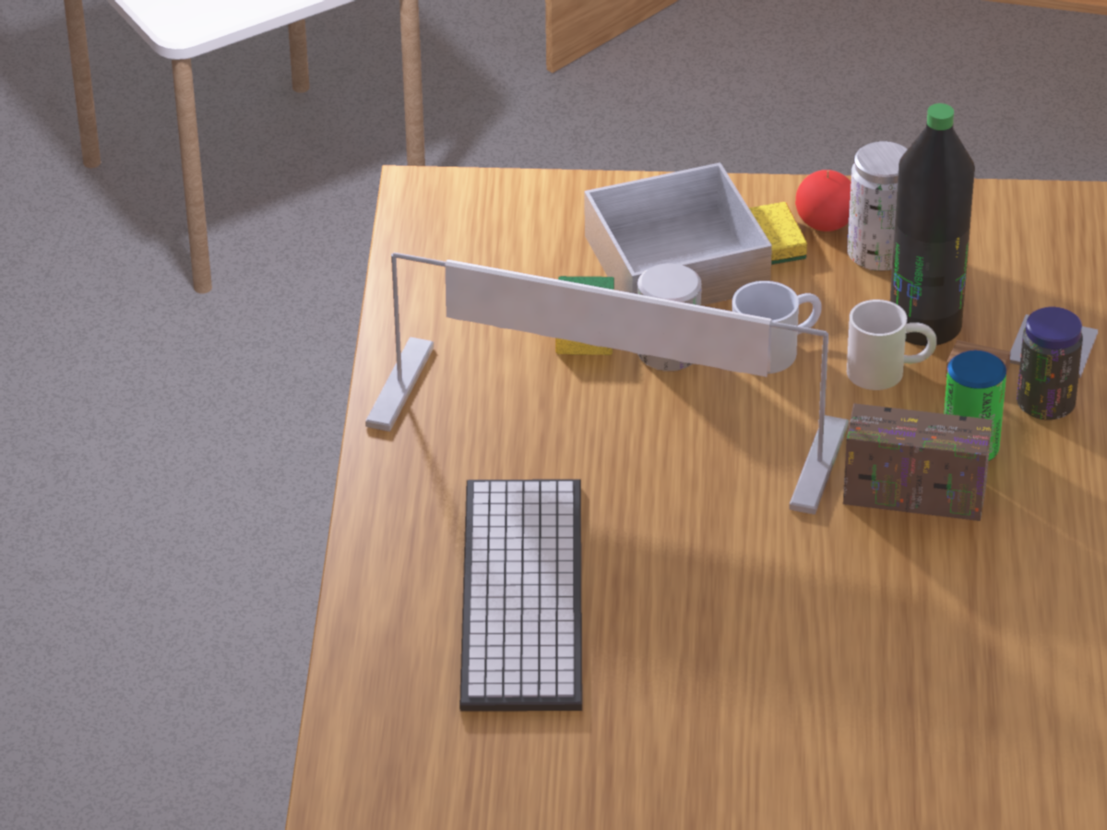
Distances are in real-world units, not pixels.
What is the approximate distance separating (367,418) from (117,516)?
3.336 feet

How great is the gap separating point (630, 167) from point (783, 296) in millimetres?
1488

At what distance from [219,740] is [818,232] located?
1.057 metres

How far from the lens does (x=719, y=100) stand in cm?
580.4

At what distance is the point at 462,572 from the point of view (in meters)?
3.950

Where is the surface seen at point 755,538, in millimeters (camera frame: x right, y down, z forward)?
(226, 137, 3987)

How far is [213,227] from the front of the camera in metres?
5.564

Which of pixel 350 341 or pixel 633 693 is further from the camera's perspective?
pixel 350 341

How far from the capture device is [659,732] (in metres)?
3.759

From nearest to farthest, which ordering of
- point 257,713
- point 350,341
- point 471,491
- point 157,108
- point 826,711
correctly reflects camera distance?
point 826,711
point 471,491
point 257,713
point 350,341
point 157,108

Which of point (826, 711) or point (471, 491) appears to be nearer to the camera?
point (826, 711)

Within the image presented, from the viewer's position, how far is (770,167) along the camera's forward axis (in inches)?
223.07

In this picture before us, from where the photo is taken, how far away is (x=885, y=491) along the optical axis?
400.1 centimetres

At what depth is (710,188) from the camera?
442.0 centimetres

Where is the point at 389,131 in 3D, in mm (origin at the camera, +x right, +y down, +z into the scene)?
(-264, -457, 5751)

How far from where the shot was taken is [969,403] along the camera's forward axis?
4013 mm

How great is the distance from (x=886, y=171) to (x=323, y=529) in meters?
1.150

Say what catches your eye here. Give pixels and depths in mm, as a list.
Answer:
- can (977, 390): 3999 mm
- jar (1050, 363): 4072 mm
